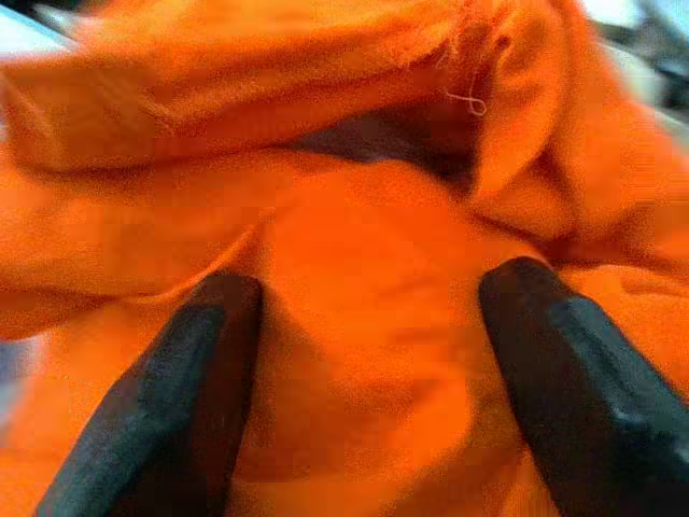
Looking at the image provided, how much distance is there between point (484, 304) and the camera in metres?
0.09

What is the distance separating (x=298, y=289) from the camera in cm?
9.0

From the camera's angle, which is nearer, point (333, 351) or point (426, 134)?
point (333, 351)

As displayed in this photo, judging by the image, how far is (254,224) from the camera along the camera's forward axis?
0.10 meters

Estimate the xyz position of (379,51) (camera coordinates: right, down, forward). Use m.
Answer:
(0.006, -0.037, 0.080)

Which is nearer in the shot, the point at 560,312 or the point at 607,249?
the point at 560,312

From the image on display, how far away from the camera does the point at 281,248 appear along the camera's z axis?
0.309 ft

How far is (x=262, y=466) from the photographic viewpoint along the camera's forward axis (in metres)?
0.08

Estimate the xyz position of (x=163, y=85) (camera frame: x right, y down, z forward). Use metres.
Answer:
(-0.032, -0.030, 0.077)

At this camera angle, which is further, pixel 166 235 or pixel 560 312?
pixel 166 235

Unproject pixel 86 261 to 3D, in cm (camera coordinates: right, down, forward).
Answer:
(-5.3, 0.2, 8.9)

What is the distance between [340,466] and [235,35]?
7.8 cm

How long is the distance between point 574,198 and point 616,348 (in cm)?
4.0

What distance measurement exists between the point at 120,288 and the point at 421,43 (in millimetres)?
78

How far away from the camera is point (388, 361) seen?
8.2cm

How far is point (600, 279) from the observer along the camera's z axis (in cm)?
9.2

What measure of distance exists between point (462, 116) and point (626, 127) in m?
0.03

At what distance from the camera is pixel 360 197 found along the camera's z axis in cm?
9.7

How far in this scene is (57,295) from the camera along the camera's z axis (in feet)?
0.30

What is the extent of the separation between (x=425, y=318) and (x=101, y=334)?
0.228ft
